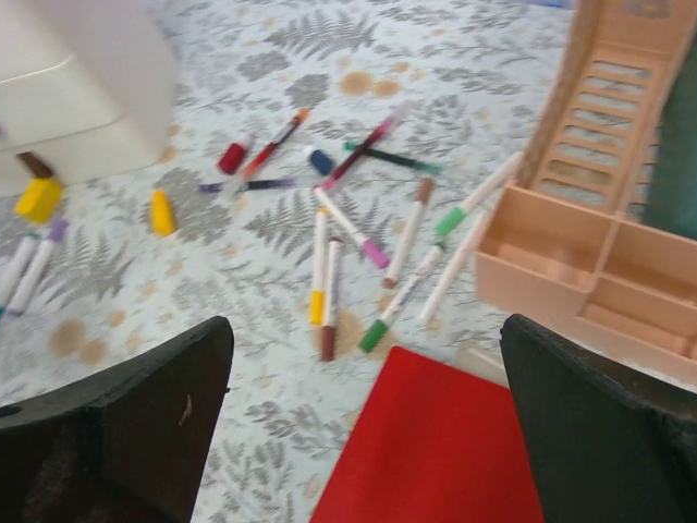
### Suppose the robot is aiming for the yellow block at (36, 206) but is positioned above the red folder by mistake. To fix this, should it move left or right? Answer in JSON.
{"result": "left"}

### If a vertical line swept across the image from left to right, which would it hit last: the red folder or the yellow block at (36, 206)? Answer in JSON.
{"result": "the red folder"}

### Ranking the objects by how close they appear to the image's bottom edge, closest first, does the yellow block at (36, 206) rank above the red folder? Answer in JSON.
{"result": "no"}

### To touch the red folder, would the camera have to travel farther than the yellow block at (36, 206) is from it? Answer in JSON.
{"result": "no"}

